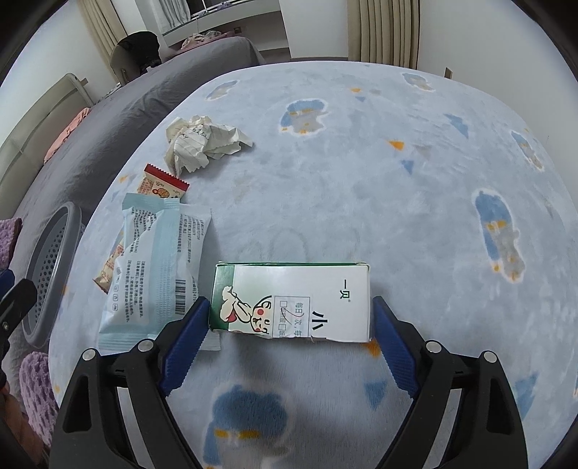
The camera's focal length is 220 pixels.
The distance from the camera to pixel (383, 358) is 105 mm.
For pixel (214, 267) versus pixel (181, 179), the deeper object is pixel (181, 179).
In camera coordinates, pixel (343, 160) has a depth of 176 mm.
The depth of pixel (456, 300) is 109 mm.
